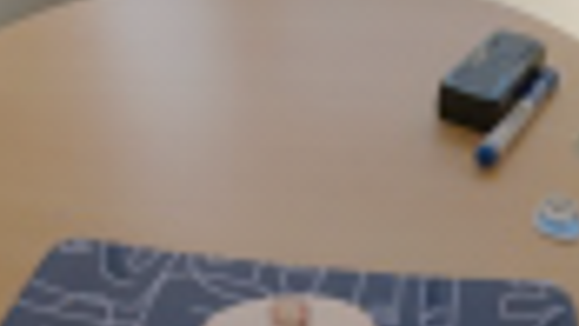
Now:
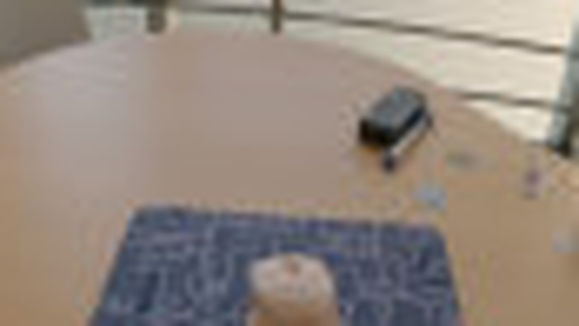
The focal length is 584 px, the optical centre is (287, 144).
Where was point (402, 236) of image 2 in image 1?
[502, 310]
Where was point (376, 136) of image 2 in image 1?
[465, 113]
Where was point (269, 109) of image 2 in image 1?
[305, 72]
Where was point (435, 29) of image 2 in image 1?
out of view
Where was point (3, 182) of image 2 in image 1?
out of view
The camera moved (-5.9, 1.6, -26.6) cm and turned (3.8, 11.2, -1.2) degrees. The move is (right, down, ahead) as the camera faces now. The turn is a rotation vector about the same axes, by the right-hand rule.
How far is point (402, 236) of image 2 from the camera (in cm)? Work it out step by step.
In image 1: (502, 310)
Lens distortion: too large to triangulate
Depth ≈ 55.5 cm
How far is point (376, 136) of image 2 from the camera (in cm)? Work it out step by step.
In image 1: (465, 113)
Lens distortion: too large to triangulate
Depth ≈ 69.3 cm
